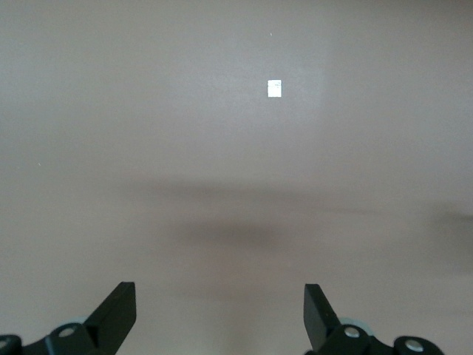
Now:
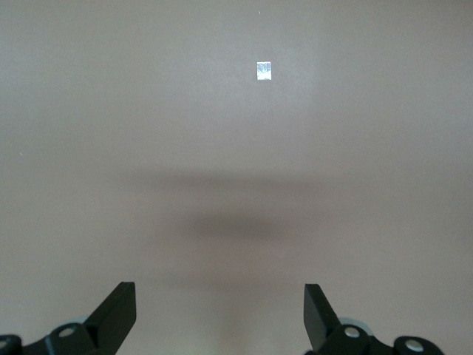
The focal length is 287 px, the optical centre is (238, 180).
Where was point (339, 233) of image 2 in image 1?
[345, 244]
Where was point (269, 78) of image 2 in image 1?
[279, 95]
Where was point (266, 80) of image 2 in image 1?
[276, 98]
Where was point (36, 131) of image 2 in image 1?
[54, 142]
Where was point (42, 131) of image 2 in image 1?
[60, 142]
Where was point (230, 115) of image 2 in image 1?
[242, 129]
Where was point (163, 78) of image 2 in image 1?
[178, 93]
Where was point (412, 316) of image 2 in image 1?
[416, 328]
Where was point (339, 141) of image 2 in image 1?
[345, 156]
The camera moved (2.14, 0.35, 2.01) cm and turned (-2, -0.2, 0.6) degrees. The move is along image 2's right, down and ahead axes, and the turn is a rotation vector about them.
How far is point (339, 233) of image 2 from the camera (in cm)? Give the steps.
Match in image 1: (345, 244)
Lens distortion: small
Without the rotation = (345, 244) rotated by (2, 0.2, -0.6) degrees = (346, 233)
Parallax in x = 346 - 339 = 7 px, too small to triangulate
Depth: about 55.7 cm
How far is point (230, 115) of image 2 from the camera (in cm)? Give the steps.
Match in image 1: (242, 129)
Lens distortion: small
Without the rotation = (242, 129) rotated by (2, 0.2, -0.6) degrees = (242, 119)
Parallax in x = 242 - 230 = 12 px
Pixels from centre = 242 - 238 = 4 px
Depth = (focal length * move right - pixels from centre * move ahead) / parallax = (287 * 2.14 - 4 * 2.01) / 12 = (614.18 - 8.04) / 12 = 606.14 / 12 = 50.5 cm
